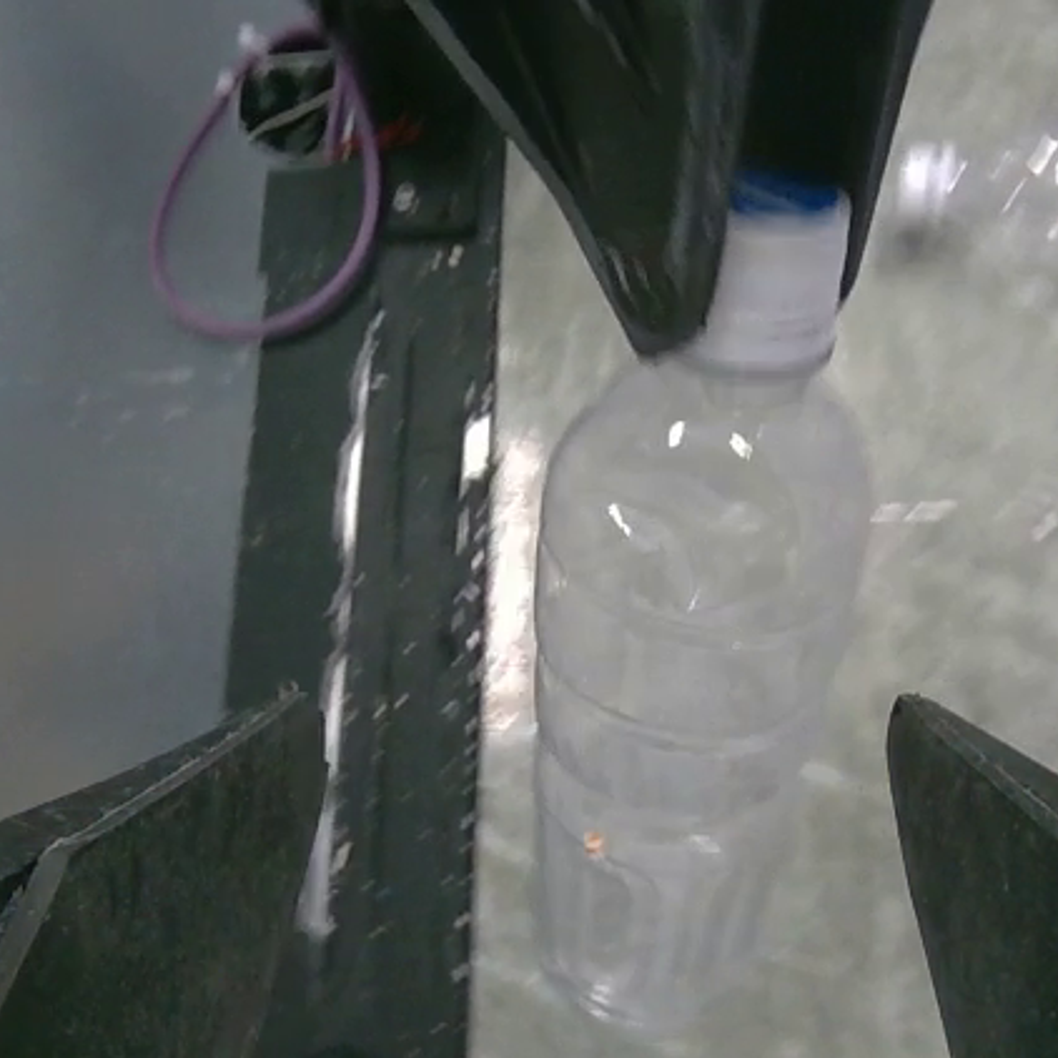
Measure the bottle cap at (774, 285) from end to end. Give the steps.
Actual size ~ 2.7 cm
Edge pixels: (757, 372), (794, 183)
Size in the image = sqrt((794 - 757)**2 + (372 - 183)**2) = 193 px
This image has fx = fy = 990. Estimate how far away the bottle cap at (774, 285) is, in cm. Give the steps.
Depth = focal length * actual size / size in the image = 990 * 2.7 / 193 = 13.8 cm
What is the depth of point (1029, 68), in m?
0.513
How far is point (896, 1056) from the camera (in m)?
0.389
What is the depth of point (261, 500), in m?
0.471
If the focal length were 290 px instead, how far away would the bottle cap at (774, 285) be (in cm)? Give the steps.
Depth = focal length * actual size / size in the image = 290 * 2.7 / 193 = 4.1 cm
